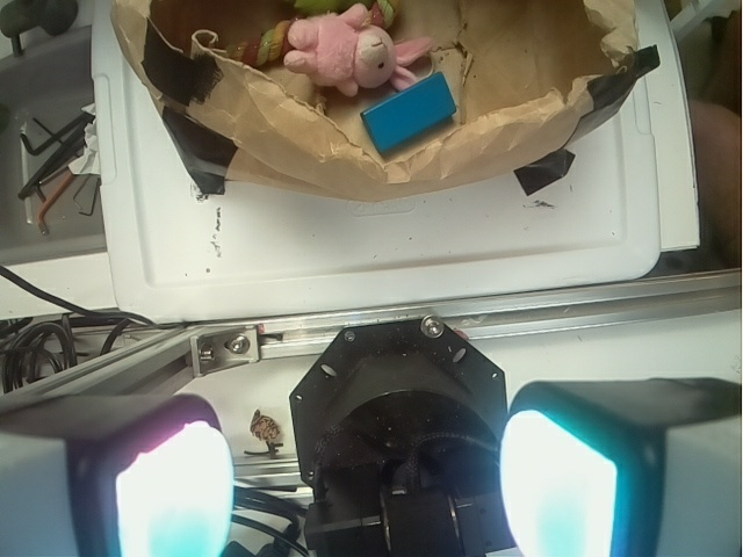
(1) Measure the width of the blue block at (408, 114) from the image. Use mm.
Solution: 31mm
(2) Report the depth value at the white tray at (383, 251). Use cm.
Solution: 29.9cm
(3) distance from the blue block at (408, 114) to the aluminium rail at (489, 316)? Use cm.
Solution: 16.3cm
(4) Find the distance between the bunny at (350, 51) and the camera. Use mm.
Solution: 247mm
